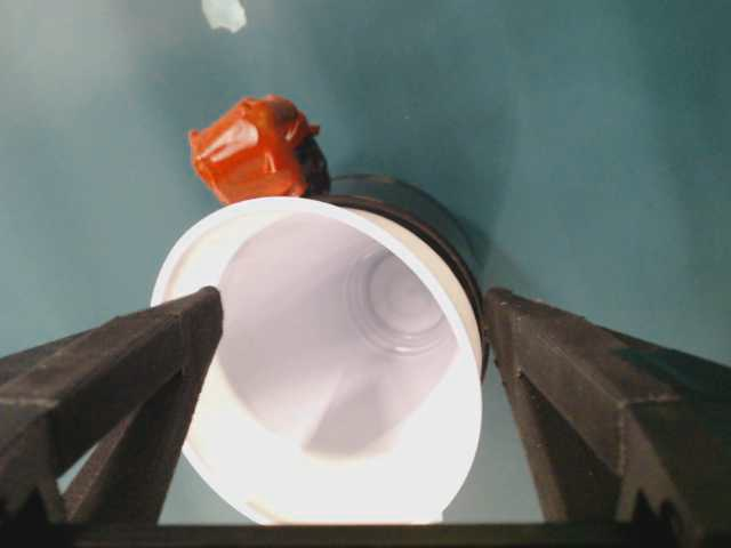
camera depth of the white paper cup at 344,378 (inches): 8.4
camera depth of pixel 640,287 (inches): 9.2
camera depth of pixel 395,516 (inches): 6.8
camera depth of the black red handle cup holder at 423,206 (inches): 9.0
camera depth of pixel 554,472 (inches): 3.9
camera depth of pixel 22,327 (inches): 10.2
